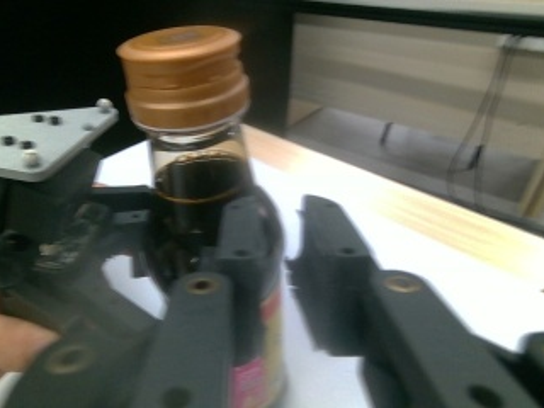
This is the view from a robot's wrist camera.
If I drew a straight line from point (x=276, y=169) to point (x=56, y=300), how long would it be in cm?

40.7cm.

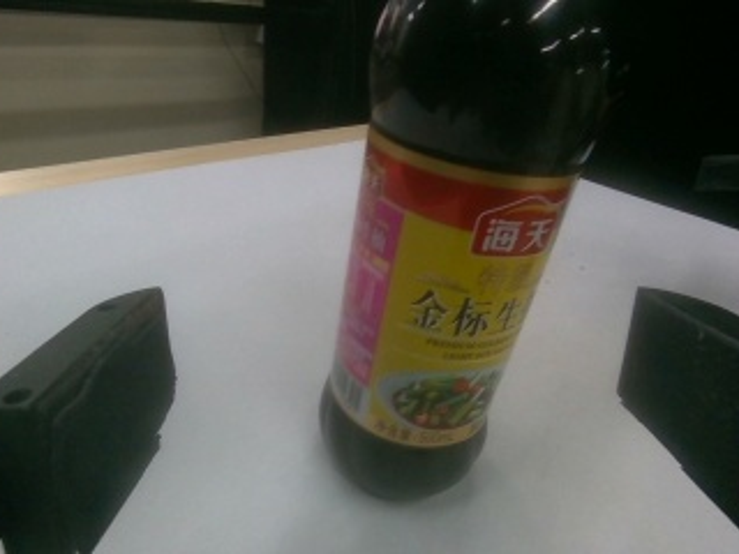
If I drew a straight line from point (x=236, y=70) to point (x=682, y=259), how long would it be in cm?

161.8cm.

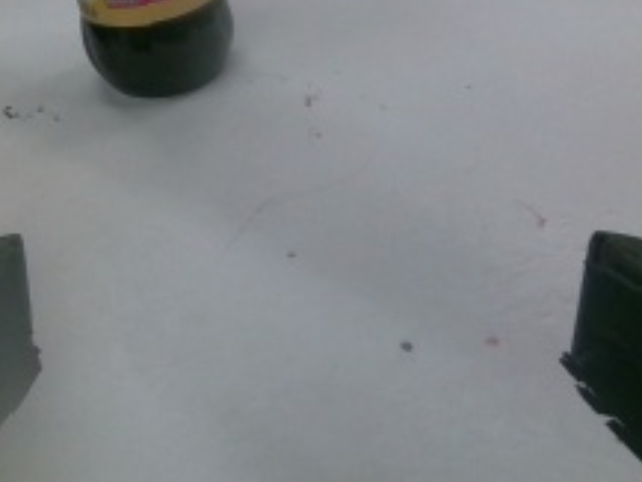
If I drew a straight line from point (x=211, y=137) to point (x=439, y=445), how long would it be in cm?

14.4cm.

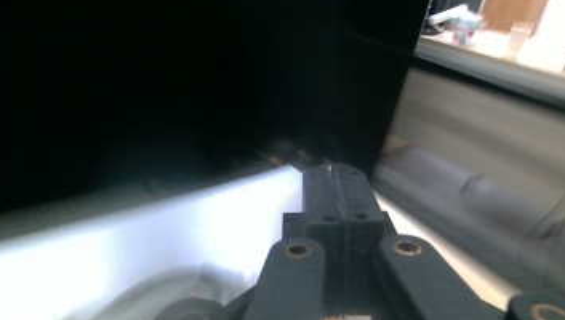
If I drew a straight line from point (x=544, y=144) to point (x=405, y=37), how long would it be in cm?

63.6cm.

